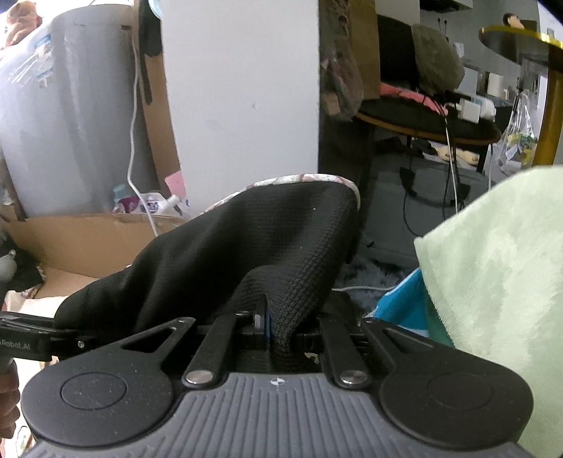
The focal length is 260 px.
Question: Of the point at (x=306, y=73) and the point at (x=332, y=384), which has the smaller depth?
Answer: Weighing the point at (x=306, y=73) against the point at (x=332, y=384) for camera distance, the nearer is the point at (x=332, y=384).

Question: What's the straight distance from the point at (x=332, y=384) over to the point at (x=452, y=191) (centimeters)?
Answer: The point at (x=332, y=384) and the point at (x=452, y=191) are 63.2 centimetres apart.

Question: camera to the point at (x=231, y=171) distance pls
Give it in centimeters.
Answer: Seen from the camera, the point at (x=231, y=171) lies at a depth of 43.0 centimetres.

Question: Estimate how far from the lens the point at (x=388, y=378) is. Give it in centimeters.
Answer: The z-distance from the camera to the point at (x=388, y=378) is 5.5 centimetres.

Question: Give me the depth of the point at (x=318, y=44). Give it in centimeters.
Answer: By my estimate, the point at (x=318, y=44) is 29.6 centimetres from the camera.

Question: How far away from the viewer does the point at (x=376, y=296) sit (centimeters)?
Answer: The distance from the camera to the point at (x=376, y=296) comes out to 60.0 centimetres.

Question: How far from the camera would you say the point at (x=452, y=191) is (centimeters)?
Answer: In this image, the depth of the point at (x=452, y=191) is roughly 51.8 centimetres.

